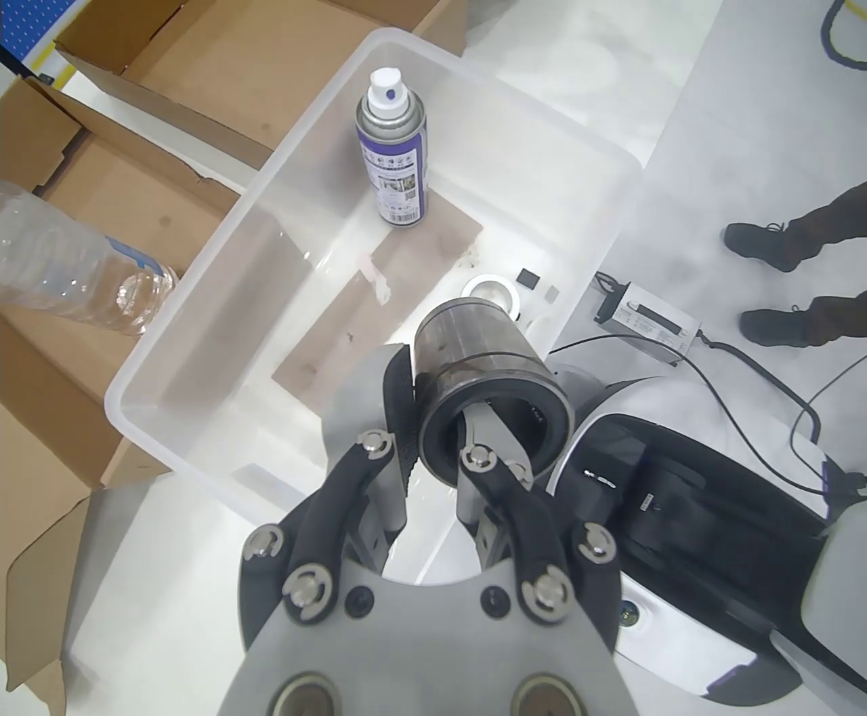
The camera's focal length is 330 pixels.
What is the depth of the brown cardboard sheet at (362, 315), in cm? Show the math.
Real span ≈ 21.4 cm
Edges: (293, 394), (457, 208)
Span in pixels = √((457 − 293)² + (394 − 208)²) = 248 px
Distance from the camera = focal length × real span ÷ span in pixels = 330 × 21.4 ÷ 248 = 28.5 cm
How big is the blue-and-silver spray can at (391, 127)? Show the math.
Real span ≈ 11.0 cm
Edges: (389, 67), (395, 224)
Span in pixels = √((395 − 389)² + (224 − 67)²) = 157 px
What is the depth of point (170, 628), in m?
0.250
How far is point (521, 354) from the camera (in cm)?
12.0
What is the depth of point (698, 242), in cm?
105.9
